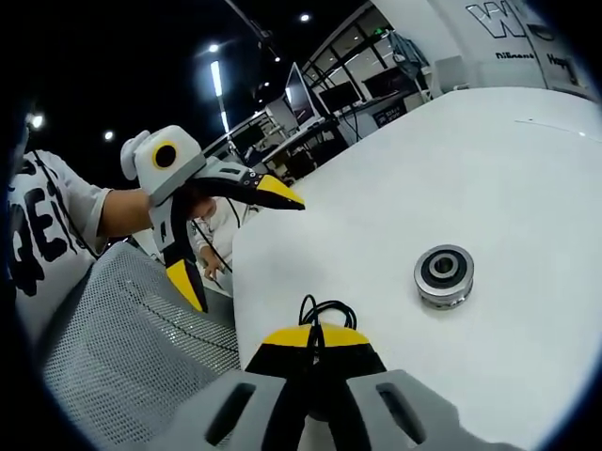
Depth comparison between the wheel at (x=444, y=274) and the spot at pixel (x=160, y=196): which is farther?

The spot at pixel (x=160, y=196).

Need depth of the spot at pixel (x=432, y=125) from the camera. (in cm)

36.3 centimeters.

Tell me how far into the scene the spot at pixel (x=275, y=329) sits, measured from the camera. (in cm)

16.7 centimeters.

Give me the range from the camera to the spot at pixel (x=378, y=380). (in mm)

51 millimeters.

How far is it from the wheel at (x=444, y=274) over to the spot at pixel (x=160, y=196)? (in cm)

25.3 centimeters.

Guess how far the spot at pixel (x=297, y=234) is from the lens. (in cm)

29.5 centimeters.

